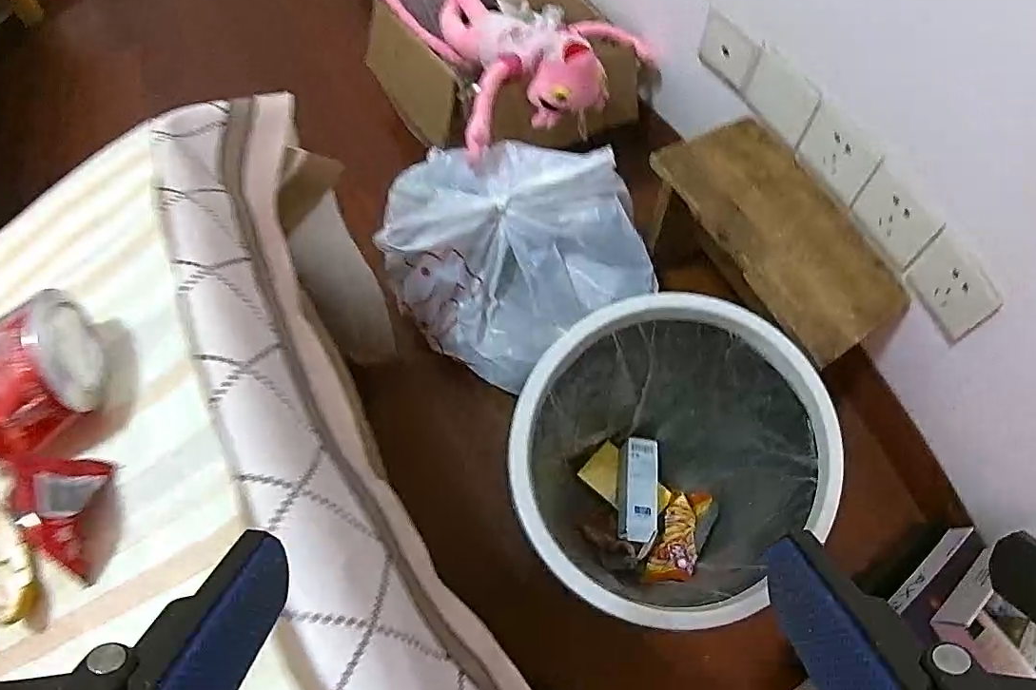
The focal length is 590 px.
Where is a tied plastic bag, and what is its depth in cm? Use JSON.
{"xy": [507, 249], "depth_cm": 65.0}
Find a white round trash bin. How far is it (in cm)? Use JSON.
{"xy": [739, 416], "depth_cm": 50.7}
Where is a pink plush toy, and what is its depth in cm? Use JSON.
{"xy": [533, 47], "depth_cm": 61.3}
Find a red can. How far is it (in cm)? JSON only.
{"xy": [31, 373], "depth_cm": 19.4}
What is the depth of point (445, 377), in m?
0.713
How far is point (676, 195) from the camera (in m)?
0.607
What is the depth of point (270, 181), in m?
0.402
